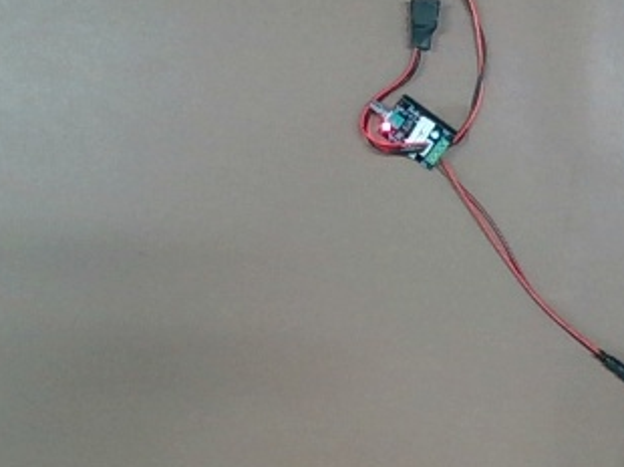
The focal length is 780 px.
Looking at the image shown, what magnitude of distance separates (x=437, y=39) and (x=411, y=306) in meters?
0.201

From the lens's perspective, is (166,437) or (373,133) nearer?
(373,133)

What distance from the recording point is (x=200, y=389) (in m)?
0.616

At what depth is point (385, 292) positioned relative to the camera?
0.591 m

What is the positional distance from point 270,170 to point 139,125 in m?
0.102

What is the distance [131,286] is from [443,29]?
30.3 cm

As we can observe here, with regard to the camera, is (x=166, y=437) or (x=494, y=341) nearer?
(x=494, y=341)

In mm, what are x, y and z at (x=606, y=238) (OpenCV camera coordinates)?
(222, 4, 564)

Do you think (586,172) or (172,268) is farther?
(172,268)

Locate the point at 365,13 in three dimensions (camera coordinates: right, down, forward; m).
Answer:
(0.040, -0.162, 0.572)

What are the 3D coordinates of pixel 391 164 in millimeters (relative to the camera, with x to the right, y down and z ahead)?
(60, -52, 581)

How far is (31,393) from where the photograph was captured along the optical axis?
2.078 feet

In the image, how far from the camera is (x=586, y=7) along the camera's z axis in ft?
1.805

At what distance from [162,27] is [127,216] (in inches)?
5.60

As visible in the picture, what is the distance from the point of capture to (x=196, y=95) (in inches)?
23.42

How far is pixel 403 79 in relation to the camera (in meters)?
0.572

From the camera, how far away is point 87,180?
24.08 inches

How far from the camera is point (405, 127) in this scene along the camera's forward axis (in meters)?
0.567

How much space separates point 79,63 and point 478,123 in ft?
0.974

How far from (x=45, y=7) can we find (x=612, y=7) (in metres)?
0.417

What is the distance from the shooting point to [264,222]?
1.960 feet
